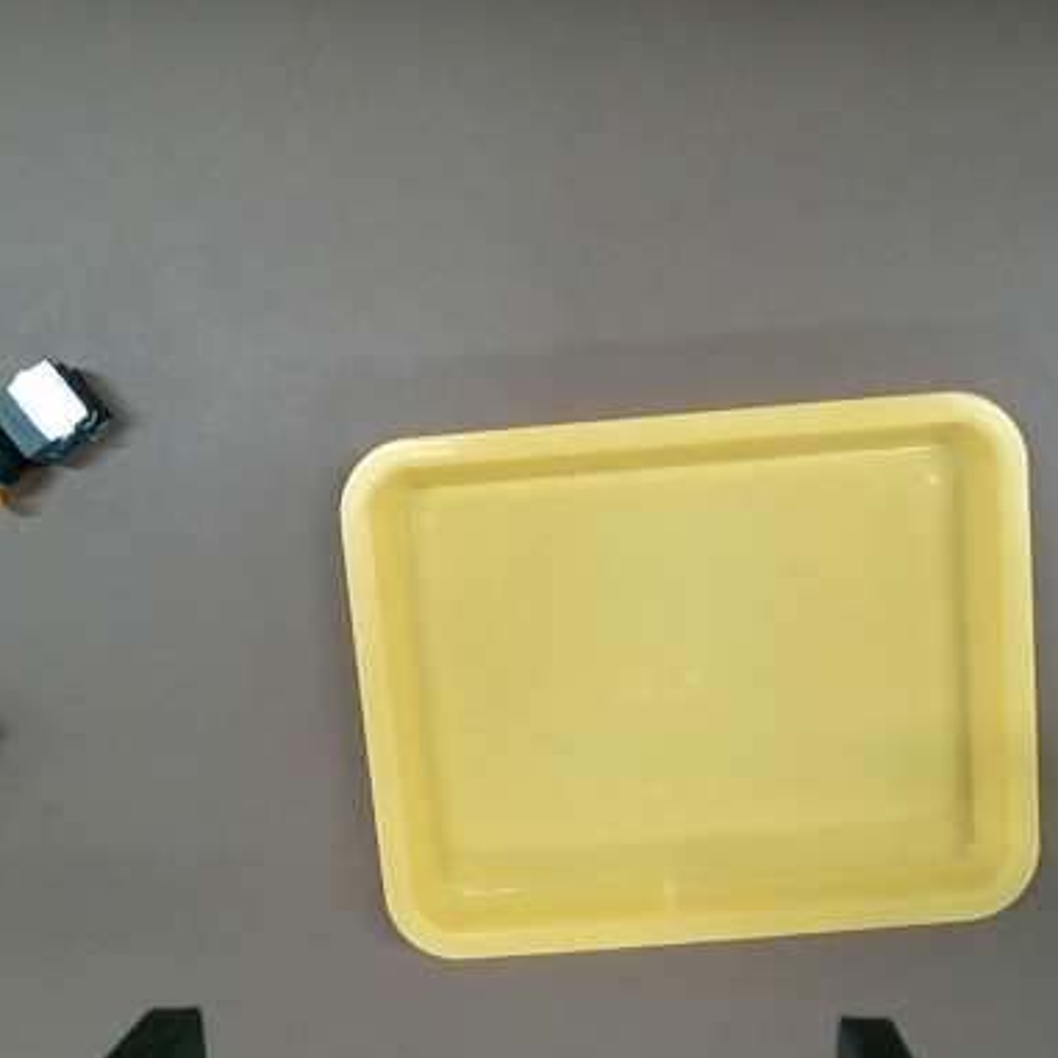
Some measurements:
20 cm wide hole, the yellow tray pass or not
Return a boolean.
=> False
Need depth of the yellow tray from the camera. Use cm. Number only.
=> 55.7
